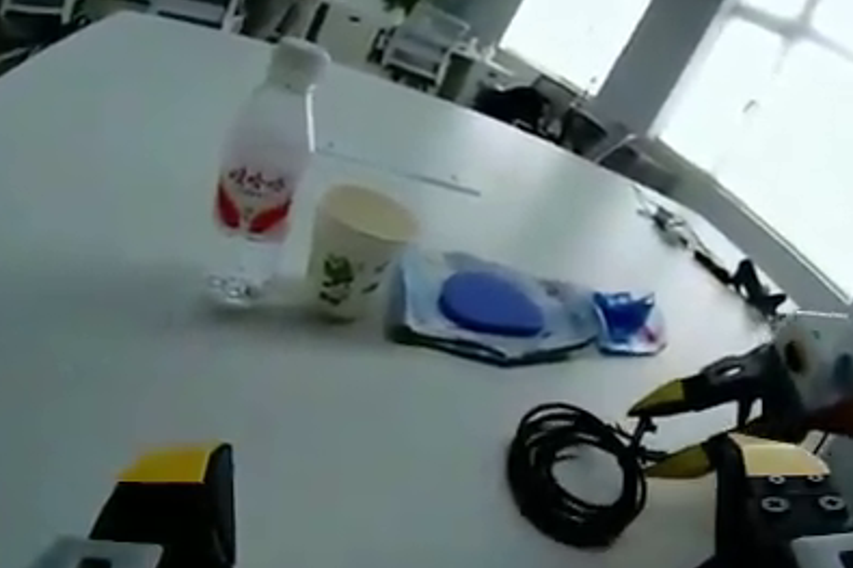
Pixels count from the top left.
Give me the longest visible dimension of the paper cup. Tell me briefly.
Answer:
My estimate is 9.1 centimetres.
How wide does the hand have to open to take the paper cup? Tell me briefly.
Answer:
About 5.9 centimetres, judging by the image.
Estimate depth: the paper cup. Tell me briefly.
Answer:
Close to 29.1 centimetres.
